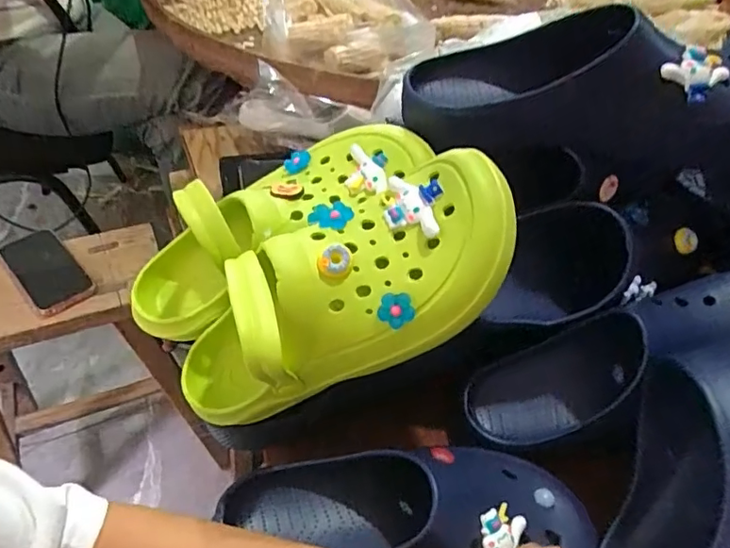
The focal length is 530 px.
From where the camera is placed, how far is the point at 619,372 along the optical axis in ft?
1.534

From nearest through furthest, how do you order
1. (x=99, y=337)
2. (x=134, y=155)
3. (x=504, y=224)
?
1. (x=504, y=224)
2. (x=99, y=337)
3. (x=134, y=155)

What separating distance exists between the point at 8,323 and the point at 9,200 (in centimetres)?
122.8

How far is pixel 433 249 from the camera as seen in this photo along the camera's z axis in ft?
1.163

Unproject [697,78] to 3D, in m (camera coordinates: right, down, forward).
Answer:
(0.243, -0.143, 0.402)

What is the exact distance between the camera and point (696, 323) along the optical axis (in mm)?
443

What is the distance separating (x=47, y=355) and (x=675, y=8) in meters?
1.488

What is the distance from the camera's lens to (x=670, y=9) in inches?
35.69

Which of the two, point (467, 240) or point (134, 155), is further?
point (134, 155)

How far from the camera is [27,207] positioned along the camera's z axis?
67.00 inches

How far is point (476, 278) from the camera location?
34.7cm

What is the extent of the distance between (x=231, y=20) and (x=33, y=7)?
0.412m

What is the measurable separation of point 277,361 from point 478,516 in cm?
17.7

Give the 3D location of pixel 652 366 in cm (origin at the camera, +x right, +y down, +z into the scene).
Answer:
(21.4, 6.9, 40.3)

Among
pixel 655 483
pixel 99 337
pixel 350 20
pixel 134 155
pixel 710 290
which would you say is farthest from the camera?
pixel 134 155

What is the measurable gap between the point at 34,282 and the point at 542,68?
75.6 centimetres

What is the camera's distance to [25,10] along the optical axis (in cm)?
106.2

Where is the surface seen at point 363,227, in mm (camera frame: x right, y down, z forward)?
(-1, -32, 373)

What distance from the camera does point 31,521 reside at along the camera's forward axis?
0.872 feet

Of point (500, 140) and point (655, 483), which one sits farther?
point (500, 140)

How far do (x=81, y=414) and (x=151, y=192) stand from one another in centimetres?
93.7

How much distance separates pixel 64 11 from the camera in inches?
43.58

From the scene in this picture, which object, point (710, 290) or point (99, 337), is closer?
point (710, 290)
